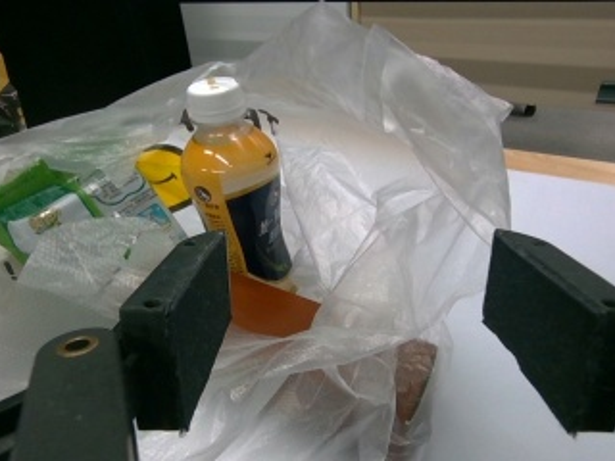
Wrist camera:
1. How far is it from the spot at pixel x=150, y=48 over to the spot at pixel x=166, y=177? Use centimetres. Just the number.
139.2
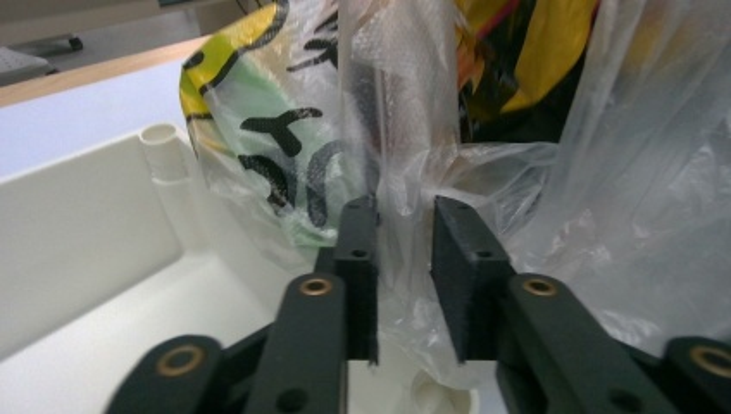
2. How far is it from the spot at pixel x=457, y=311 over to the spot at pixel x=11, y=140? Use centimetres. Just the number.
38.2
